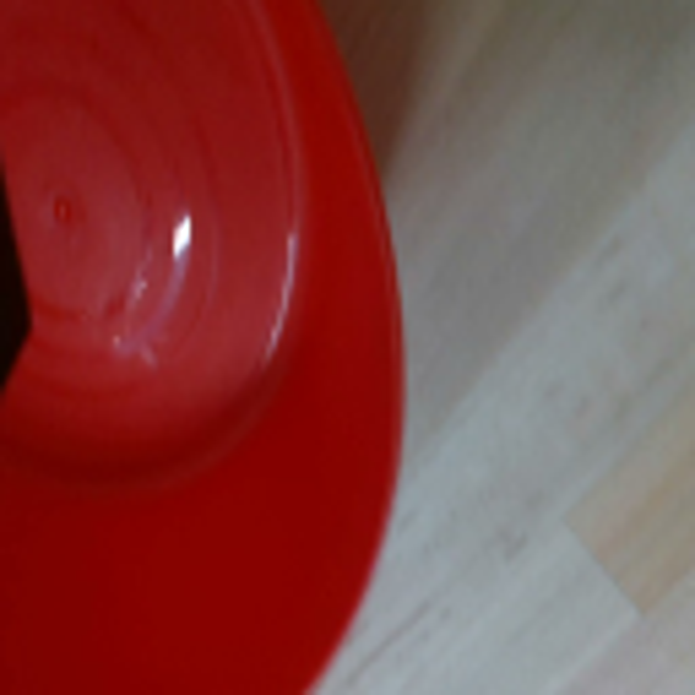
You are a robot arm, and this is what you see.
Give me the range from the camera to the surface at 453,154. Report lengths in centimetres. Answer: Estimated at 12.6 cm.
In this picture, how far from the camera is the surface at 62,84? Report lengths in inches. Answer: I'd estimate 4.8 in.
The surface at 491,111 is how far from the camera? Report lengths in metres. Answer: I'd say 0.123 m.
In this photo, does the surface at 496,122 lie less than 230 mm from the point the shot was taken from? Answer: Yes
